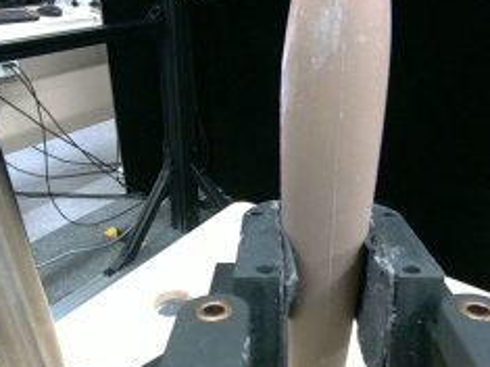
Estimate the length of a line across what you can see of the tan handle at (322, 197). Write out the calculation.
Real size ≈ 1.7 cm
Opposite edges: (281, 195), (371, 201)
Apparent size = √((371 − 281)² + (201 − 195)²) = 90 px
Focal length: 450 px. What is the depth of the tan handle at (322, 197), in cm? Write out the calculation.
Distance = focal length × real size ÷ apparent size = 450 × 1.7 ÷ 90 = 8.5 cm
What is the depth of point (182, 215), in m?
1.574
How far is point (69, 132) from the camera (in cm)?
157.6
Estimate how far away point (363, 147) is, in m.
0.081
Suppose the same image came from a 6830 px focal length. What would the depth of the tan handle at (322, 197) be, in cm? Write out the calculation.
Distance = focal length × real size ÷ apparent size = 6830 × 1.7 ÷ 90 = 129.0 cm
